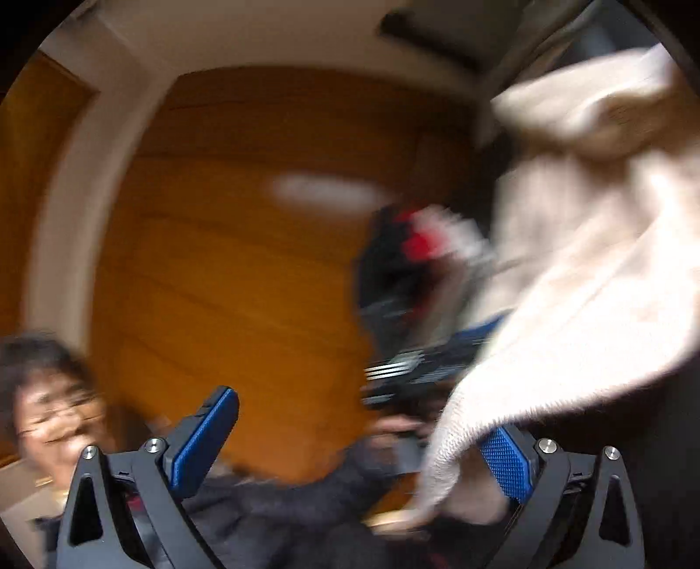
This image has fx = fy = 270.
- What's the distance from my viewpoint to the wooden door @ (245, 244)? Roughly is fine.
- 114 cm.
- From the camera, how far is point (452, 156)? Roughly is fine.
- 107 cm.
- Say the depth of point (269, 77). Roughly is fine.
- 111 cm.
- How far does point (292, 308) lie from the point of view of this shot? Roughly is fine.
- 113 cm.
